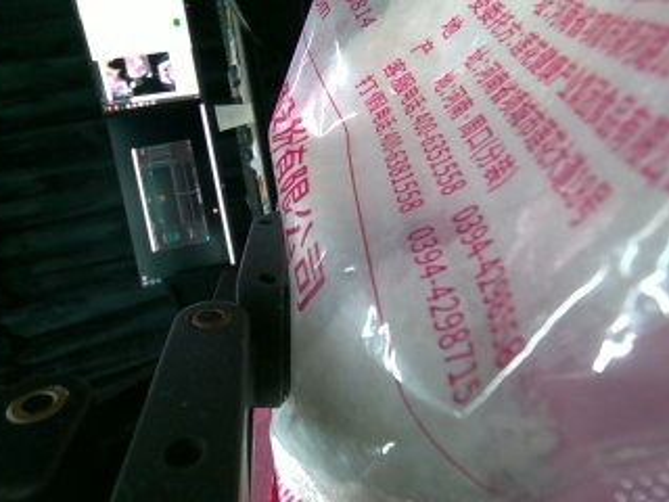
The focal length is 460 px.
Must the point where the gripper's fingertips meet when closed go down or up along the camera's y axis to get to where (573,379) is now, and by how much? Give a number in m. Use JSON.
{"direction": "down", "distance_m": 0.023}

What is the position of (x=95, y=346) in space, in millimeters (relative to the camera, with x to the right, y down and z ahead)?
(-1149, 457, 2112)

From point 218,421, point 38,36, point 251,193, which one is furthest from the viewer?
point 38,36

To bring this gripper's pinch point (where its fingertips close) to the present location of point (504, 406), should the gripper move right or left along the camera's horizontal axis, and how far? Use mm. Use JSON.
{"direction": "right", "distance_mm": 25}

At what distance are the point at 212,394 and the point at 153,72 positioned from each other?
183.6 centimetres

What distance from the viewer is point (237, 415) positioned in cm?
6.0

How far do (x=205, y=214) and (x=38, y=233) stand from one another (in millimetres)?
883

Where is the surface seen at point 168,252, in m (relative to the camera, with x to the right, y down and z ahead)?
(-0.661, 0.004, 1.769)

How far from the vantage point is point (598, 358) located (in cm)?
6.5

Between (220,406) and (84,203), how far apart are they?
2255mm

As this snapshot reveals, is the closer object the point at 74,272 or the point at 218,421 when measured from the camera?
the point at 218,421

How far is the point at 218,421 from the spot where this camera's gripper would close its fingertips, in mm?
58

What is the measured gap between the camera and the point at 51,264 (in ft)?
6.645

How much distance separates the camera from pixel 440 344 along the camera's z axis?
0.072m

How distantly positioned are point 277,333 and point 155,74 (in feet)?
5.944

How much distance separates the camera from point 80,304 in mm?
2073

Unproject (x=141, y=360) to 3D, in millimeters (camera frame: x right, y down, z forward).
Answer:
(-942, 534, 2157)

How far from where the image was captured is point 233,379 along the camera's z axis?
66mm

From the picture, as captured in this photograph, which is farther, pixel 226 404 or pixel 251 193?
pixel 251 193

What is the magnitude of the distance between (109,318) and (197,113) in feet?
3.572

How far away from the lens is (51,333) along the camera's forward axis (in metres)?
2.072

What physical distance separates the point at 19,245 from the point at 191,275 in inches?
34.95

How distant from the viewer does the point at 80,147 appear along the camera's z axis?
196.1 centimetres

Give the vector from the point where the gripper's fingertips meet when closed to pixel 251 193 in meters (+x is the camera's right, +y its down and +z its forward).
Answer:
(-0.295, -0.200, 1.499)

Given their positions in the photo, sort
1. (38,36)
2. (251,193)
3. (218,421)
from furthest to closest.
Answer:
(38,36), (251,193), (218,421)

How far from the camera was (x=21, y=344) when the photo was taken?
206.0 cm

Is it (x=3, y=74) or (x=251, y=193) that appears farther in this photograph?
(x=3, y=74)
